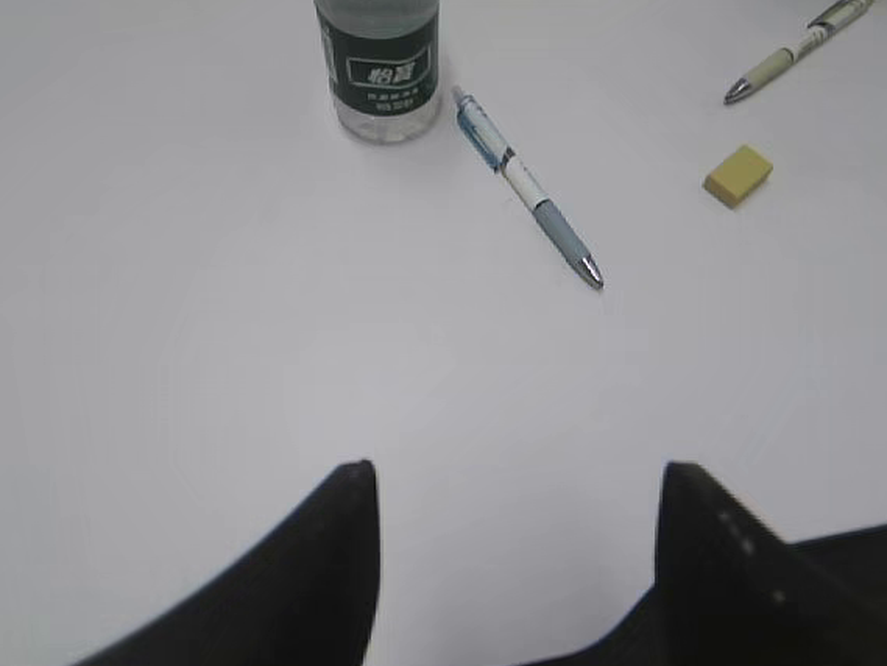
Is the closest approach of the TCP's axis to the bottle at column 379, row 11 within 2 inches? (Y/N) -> N
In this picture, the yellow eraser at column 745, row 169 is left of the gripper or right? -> Pretty sure it's right.
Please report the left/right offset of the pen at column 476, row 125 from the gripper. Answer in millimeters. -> 18 millimeters left or so.
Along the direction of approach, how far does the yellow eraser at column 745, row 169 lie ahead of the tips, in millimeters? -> 321 millimeters more.
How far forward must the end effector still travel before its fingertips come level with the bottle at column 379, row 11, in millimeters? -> 261 millimeters from the fingertips.
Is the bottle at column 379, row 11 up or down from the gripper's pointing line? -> It's up in the gripper's frame.
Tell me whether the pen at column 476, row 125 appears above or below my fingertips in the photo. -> The pen at column 476, row 125 appears above the fingertips in the photo.
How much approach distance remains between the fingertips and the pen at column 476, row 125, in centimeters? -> 33.5 centimeters forward.
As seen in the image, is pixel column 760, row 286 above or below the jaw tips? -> In the image, pixel column 760, row 286 is above the jaw tips.
